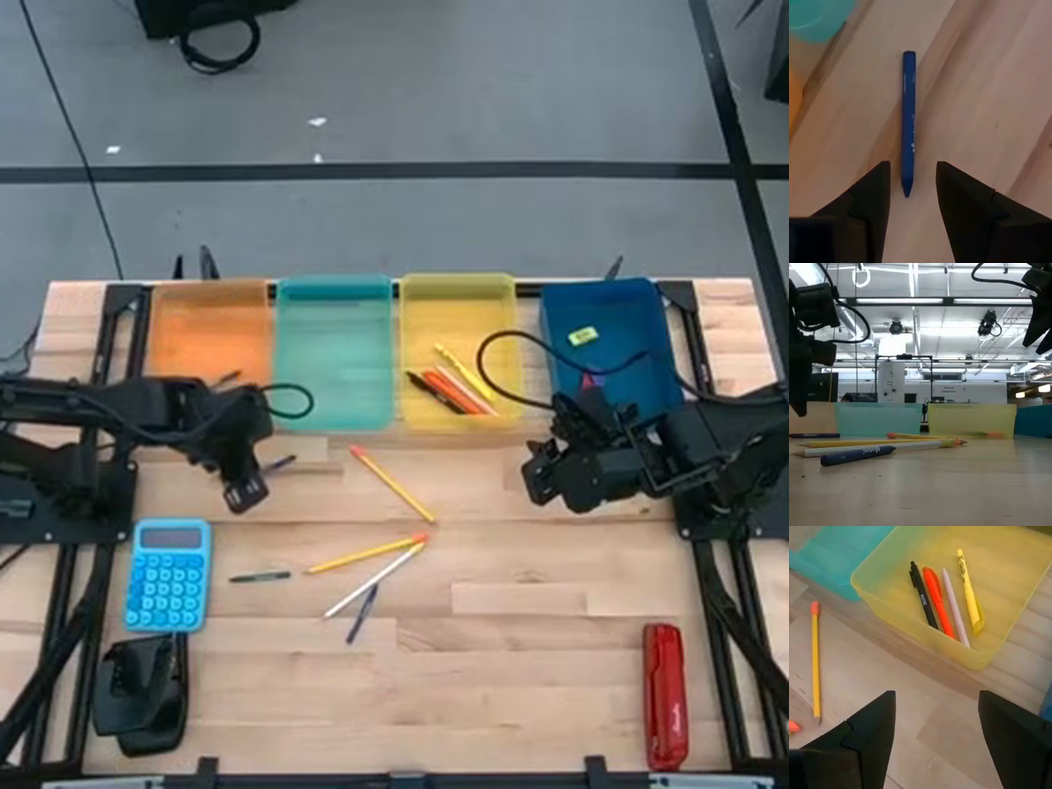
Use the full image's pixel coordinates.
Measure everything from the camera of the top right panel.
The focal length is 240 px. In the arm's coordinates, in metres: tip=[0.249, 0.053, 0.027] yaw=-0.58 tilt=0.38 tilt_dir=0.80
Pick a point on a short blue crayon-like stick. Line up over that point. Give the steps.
Short blue crayon-like stick: at (909, 109)
Where the gripper would land: (909, 166)
Gap right in the picture ~ 0.000 m
Gap up in the picture ~ 0.035 m
Picture right, in the arm's axes = (cos(yaw), sin(yaw)) = (cos(-0.58), sin(-0.58)) = (0.836, -0.548)
Picture up, in the arm's axes = (-sin(yaw), cos(yaw)) = (0.548, 0.836)
Move = gap right * picture right + gap up * picture up = 0.000 * (0.836, -0.548) + 0.035 * (0.548, 0.836) = (0.019, 0.029) m
Target = tip + move = (0.249, 0.053) + (0.019, 0.029) = (0.268, 0.082) m
Length of the move = sqrt(0.019**2 + 0.029**2) = 0.035 m
Already lined up (within 0.02 m)? 0.035 >= 0.02, so no
